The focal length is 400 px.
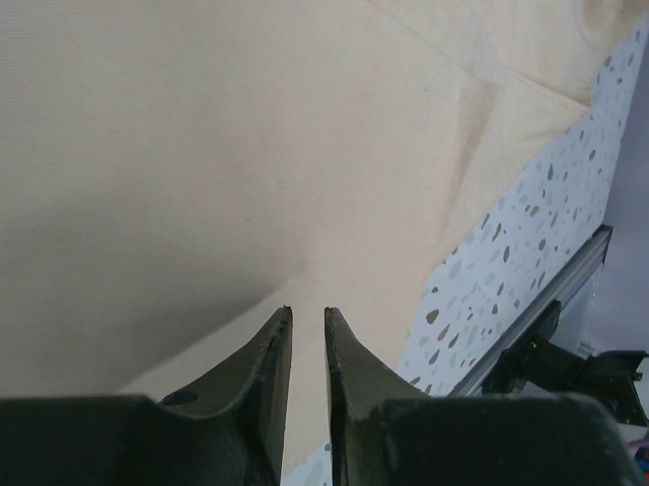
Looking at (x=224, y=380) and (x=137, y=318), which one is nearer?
(x=224, y=380)

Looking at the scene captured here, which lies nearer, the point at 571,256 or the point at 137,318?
the point at 137,318

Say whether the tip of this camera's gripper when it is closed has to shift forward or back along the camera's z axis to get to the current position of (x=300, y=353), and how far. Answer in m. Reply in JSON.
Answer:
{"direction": "forward", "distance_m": 0.073}

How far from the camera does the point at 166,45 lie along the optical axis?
0.405 ft

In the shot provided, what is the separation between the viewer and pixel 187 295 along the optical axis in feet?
0.514

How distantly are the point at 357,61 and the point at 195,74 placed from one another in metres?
0.078

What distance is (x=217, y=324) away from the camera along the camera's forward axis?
0.173 m

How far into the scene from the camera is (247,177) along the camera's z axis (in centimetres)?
16.2

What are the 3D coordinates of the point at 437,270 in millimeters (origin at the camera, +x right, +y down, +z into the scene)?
(90, 21, 335)

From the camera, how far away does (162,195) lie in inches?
5.39

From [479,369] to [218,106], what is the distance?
1.494 feet

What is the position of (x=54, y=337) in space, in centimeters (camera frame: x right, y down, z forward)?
(-9.3, 3.1, 13.1)

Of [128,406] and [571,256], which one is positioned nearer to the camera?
[128,406]

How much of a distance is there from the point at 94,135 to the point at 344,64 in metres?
0.106

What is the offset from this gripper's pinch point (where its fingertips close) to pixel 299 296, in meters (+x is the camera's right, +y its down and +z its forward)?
(-0.008, 0.002, 0.059)

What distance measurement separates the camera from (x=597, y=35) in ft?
1.246

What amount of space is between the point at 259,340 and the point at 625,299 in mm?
828

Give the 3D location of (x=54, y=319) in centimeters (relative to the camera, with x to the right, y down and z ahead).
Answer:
(-9.2, 2.4, 12.9)

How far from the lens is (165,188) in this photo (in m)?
0.137

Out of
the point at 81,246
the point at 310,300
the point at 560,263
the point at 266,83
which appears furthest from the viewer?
the point at 560,263

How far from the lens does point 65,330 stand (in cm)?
13.3

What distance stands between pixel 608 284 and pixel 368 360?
0.809 m

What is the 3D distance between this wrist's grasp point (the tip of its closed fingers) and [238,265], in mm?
42

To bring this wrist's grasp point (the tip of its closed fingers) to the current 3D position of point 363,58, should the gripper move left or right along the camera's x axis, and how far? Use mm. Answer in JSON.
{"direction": "right", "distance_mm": 23}

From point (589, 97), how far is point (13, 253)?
19.85 inches

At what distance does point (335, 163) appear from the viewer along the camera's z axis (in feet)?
0.623

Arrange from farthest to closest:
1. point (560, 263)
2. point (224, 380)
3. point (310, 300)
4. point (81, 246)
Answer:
point (560, 263), point (310, 300), point (81, 246), point (224, 380)
